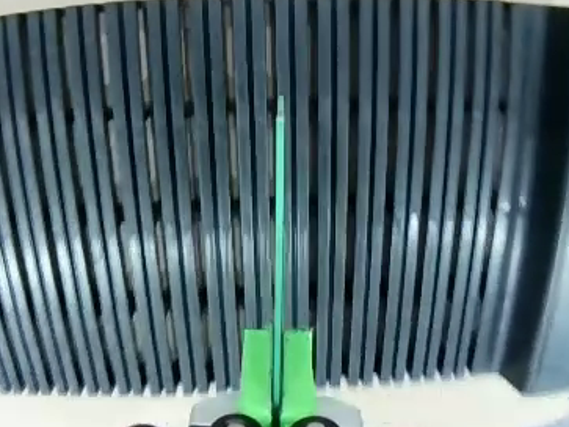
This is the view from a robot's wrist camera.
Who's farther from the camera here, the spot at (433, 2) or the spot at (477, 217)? spot at (477, 217)
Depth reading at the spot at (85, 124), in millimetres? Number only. 208
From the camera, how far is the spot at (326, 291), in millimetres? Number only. 241
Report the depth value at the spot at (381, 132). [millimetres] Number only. 218
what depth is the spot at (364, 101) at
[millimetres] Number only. 213
